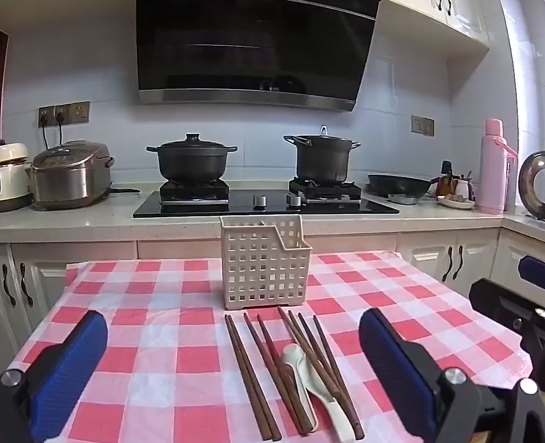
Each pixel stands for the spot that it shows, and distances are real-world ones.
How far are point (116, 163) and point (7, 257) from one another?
657 millimetres

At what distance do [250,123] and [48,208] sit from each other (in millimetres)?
866

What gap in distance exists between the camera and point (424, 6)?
3.172ft

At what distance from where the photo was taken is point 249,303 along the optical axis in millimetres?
504

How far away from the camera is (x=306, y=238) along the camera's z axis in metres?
0.788

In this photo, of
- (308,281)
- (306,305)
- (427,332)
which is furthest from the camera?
(308,281)

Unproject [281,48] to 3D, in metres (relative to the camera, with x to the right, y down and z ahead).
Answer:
(0.051, -0.650, 1.026)

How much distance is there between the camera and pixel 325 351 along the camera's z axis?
395mm

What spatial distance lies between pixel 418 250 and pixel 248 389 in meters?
0.795

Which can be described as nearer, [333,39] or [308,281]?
[308,281]

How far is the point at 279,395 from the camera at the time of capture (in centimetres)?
31.1

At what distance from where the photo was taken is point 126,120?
3.686 ft

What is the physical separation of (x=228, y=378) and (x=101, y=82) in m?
1.252

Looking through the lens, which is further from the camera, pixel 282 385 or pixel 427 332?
pixel 427 332

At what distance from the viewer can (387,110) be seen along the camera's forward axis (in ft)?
4.640

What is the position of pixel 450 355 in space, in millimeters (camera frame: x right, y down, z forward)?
(270, 193, 369)

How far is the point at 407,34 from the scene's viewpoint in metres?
1.252

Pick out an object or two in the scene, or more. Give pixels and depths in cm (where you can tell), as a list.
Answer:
- tall dark stockpot (322, 159): 100.5 cm
- black lidded casserole pot (191, 159): 88.0 cm
- black glass gas hob (265, 204)
- cream plastic lattice utensil basket (265, 266): 49.5 cm
- black slanted range hood (255, 25): 94.3 cm
- pale stone kitchen counter (76, 221): 68.0 cm
